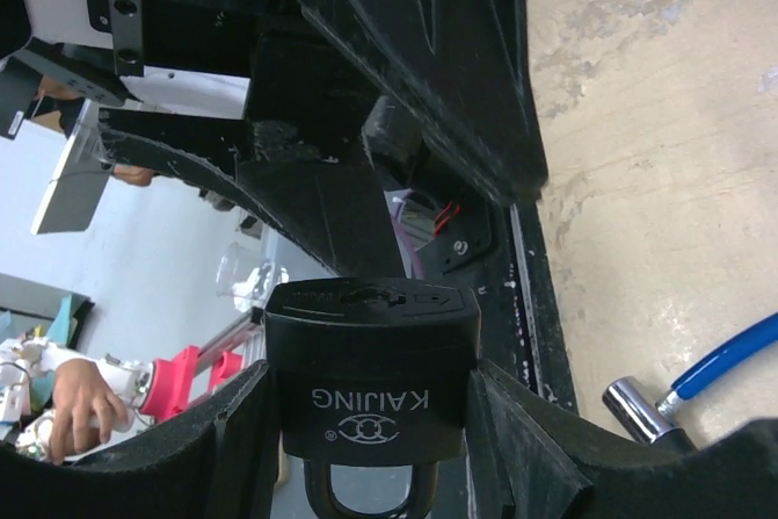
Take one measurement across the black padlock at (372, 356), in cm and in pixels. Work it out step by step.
True size ≈ 4.7 cm
Edges: (372, 281), (372, 466)
Apparent size = 466 - 281 = 185 px
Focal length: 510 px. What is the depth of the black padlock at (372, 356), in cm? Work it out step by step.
Depth = focal length × true size / apparent size = 510 × 4.7 / 185 = 13.0 cm
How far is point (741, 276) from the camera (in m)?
0.285
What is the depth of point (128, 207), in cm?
240.0
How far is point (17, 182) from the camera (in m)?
2.192
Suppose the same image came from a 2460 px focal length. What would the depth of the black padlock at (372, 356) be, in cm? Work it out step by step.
Depth = focal length × true size / apparent size = 2460 × 4.7 / 185 = 62.5 cm
